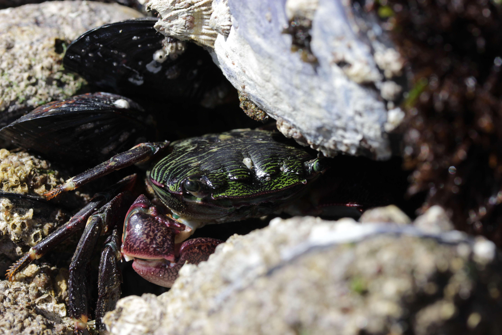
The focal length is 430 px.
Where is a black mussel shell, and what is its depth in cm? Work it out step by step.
Pixel: (138, 64)
Endpoints: (68, 47), (225, 79)
Apparent span = √((225 − 68)² + (79 − 47)²) = 160 px
Real span ≈ 3.8 cm
Distance = focal length × real span / apparent span = 430 × 3.8 / 160 = 10.2 cm
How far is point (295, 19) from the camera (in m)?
0.063
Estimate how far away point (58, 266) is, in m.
0.093
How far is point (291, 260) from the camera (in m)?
0.055
